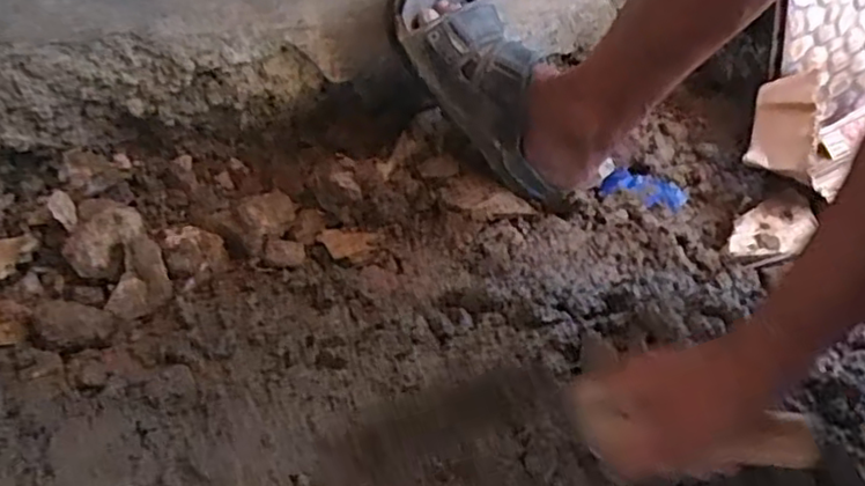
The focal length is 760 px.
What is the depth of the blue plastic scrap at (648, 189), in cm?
77.6
